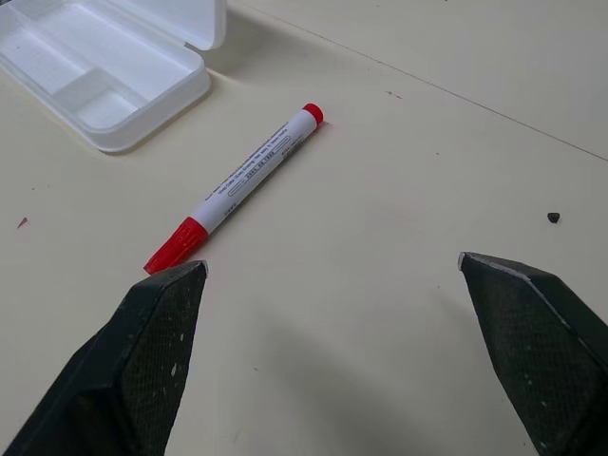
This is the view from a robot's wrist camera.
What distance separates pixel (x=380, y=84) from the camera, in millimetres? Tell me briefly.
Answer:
The distance from the camera to pixel (x=380, y=84) is 237mm.
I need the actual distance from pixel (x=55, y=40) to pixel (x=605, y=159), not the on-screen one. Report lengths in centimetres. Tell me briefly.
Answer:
Measured point to point, pixel (x=55, y=40) and pixel (x=605, y=159) are 36.2cm apart.
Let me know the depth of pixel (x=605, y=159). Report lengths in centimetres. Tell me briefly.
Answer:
The depth of pixel (x=605, y=159) is 19.7cm.
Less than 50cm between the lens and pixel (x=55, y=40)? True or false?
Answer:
True
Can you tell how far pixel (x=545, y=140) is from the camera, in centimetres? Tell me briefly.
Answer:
Seen from the camera, pixel (x=545, y=140) lies at a depth of 20.6cm.
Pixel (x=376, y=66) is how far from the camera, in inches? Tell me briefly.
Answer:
The camera is separated from pixel (x=376, y=66) by 9.7in.
